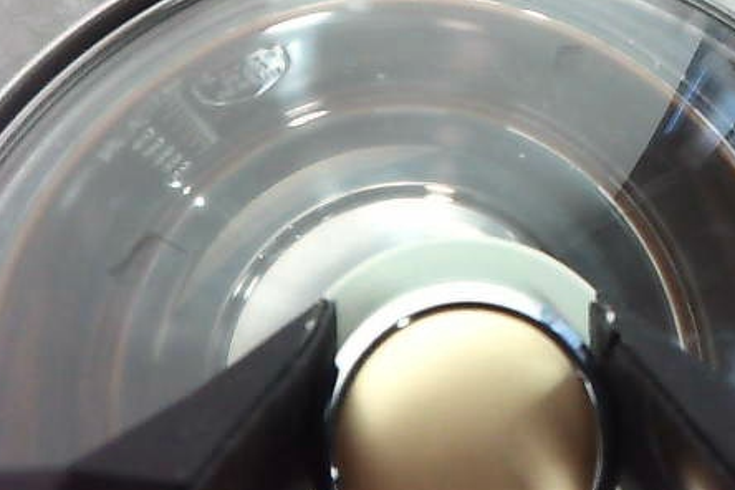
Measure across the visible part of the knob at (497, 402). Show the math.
Real span: about 3.9 cm
Endpoints: (330, 402), (603, 402)
Apparent span = 603 - 330 = 273 px
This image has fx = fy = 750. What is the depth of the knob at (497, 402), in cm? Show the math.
Distance from the camera = focal length * real span / apparent span = 750 * 3.9 / 273 = 10.7 cm
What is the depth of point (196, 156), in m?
0.18
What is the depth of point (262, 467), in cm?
9.4
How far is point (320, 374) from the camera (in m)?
0.12
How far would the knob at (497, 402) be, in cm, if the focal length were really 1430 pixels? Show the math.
Distance from the camera = focal length * real span / apparent span = 1430 * 3.9 / 273 = 20.4 cm
